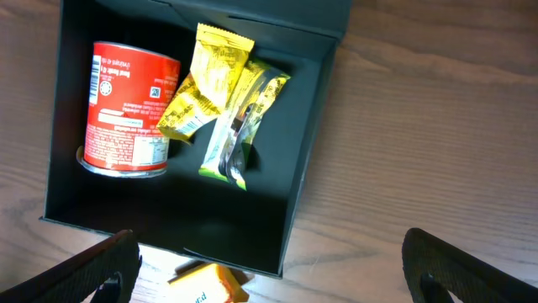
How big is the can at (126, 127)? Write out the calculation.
Actual size ≈ 9.9 cm
Opposite edges: (120, 176), (138, 48)
Size in pixels = √((138 - 120)² + (176 - 48)²) = 129 px
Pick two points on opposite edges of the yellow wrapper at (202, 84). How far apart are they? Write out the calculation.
Actual size ≈ 4.2 cm
Opposite edges: (186, 78), (229, 96)
Size in pixels = √((229 - 186)² + (96 - 78)²) = 47 px
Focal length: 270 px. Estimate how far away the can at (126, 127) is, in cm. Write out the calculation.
Depth = focal length × actual size / size in pixels = 270 × 9.9 / 129 = 20.7 cm
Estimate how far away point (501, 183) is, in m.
0.261
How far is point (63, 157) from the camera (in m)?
0.218
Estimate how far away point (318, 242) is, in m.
0.285
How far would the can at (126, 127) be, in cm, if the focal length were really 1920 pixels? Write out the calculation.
Depth = focal length × actual size / size in pixels = 1920 × 9.9 / 129 = 147.3 cm
